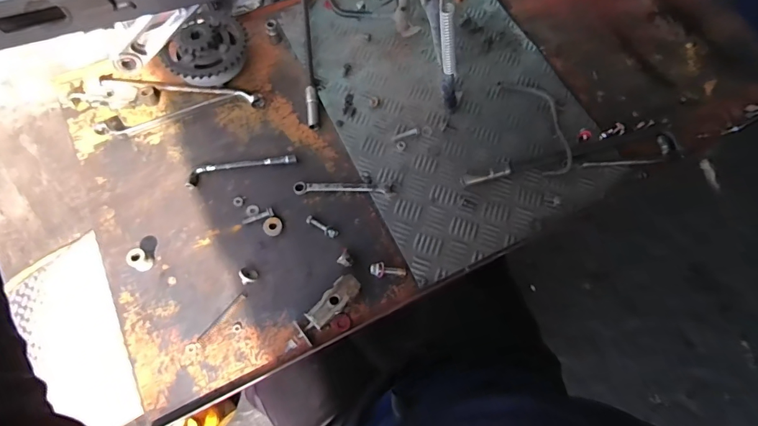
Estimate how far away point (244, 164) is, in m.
0.630
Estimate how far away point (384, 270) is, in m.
0.574
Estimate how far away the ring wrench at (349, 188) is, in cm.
62.9
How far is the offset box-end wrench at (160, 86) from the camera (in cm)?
68.2
